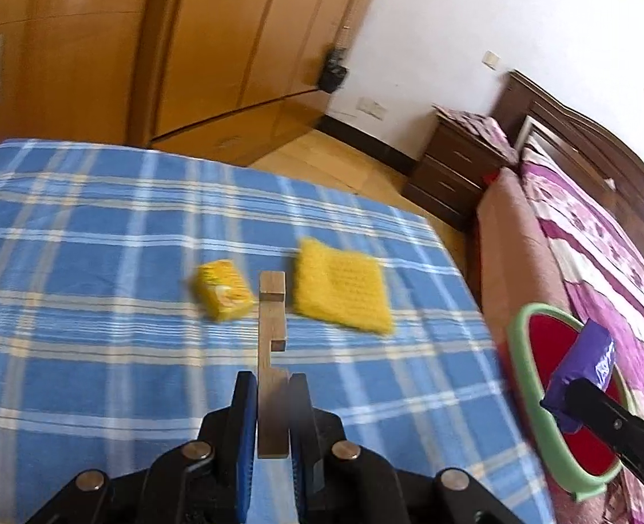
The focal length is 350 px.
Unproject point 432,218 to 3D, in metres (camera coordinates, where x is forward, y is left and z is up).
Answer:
(1.879, -0.615, 0.245)

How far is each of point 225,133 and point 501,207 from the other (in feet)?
3.90

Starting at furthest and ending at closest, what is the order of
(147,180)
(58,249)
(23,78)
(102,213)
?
(23,78) → (147,180) → (102,213) → (58,249)

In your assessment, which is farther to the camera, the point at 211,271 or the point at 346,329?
the point at 346,329

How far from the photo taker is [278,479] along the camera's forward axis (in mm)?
164

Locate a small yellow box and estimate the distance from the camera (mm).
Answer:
(223, 292), 223 mm

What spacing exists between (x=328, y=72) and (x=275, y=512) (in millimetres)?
1832

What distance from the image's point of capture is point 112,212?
0.845 feet

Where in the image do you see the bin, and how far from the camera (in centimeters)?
(524, 366), 28.6 centimeters

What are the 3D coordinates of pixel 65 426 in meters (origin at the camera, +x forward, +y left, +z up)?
(0.132, 0.132, -0.084)

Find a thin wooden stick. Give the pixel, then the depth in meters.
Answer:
(270, 338), 0.131 meters

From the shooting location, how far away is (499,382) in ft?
0.96

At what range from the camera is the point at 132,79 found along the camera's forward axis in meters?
0.65

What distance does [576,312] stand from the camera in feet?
2.43

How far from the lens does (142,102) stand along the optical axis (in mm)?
692

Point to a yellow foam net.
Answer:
[341,286]

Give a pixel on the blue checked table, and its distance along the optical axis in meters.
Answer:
(52,280), 0.188 meters

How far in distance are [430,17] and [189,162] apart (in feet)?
6.60

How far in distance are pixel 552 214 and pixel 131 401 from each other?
1.59 meters

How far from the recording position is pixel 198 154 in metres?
1.02

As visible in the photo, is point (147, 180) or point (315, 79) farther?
point (315, 79)

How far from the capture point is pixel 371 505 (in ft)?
0.18

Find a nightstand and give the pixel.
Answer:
[458,166]
